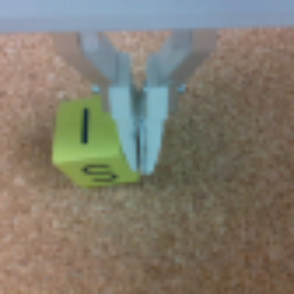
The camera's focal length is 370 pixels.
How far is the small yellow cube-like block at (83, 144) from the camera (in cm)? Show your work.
True size ~ 2.8 cm
Edges: (55, 150), (117, 138)
Apparent size = sqrt((117 - 55)**2 + (150 - 138)**2) = 63 px
Depth = focal length * true size / apparent size = 370 * 2.8 / 63 = 16.4 cm
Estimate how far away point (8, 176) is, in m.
0.208
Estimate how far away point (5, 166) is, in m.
0.211
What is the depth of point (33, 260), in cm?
18.8
